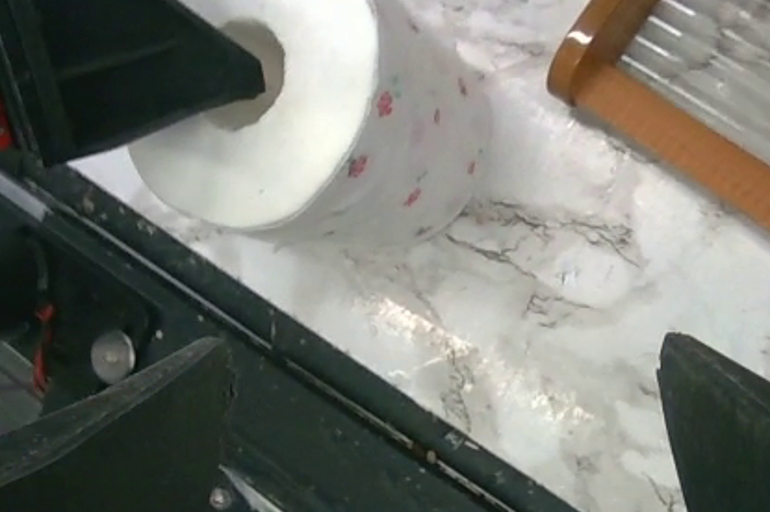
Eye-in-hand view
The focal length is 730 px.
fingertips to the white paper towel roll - 11.2 centimetres
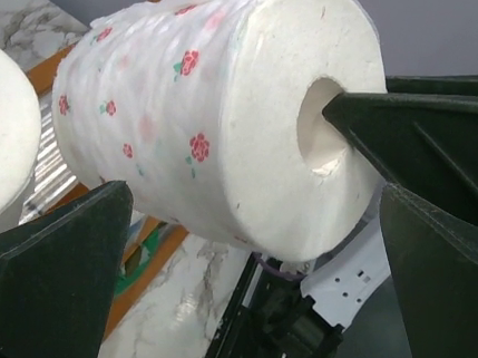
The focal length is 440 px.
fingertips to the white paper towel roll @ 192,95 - 3.9 centimetres
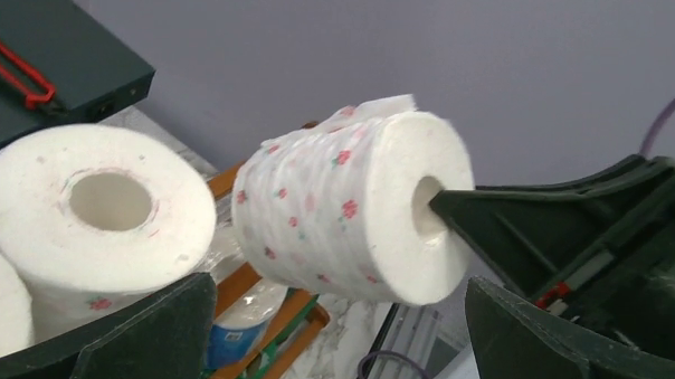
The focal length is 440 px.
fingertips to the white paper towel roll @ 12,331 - 13.8 centimetres
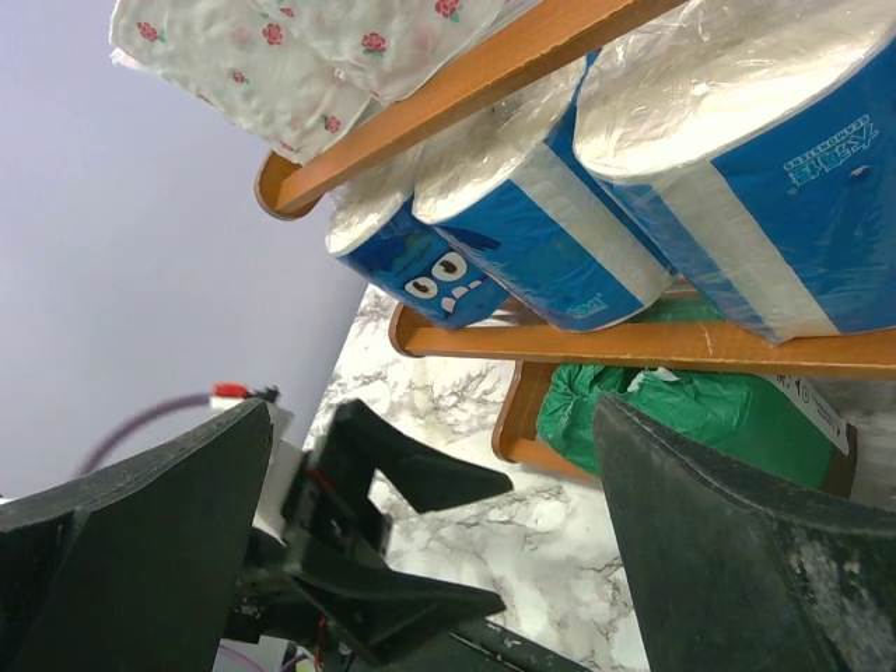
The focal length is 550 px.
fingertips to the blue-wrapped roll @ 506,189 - 10.8 centimetres
